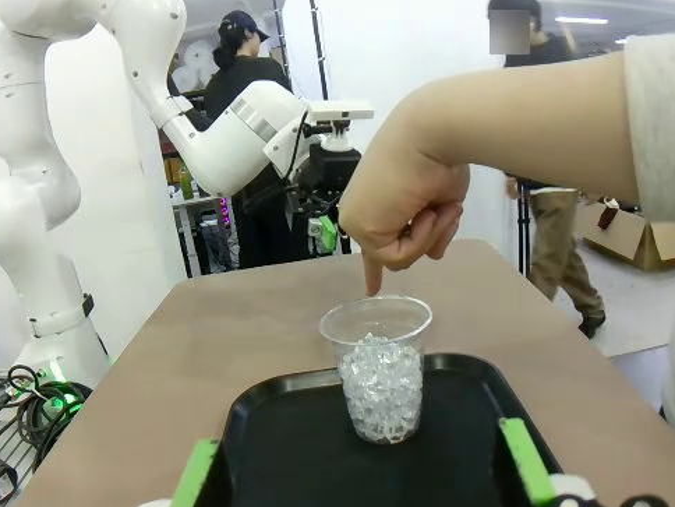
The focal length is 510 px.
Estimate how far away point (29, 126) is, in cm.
66.8
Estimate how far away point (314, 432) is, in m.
0.428
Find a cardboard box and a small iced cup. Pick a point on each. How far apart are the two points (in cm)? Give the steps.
Cardboard box: at (635, 240), depth ≈ 286.5 cm
Small iced cup: at (374, 334), depth ≈ 40.5 cm
Difference in the image plane ≈ 208.7 cm
Depth difference = 286.5 - 40.5 = 246.0 cm
Distance = sqrt(difference in the image plane^2 + depth difference^2) = sqrt(208.7^2 + 246.0^2) = 322.6 cm
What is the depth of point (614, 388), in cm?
39.1
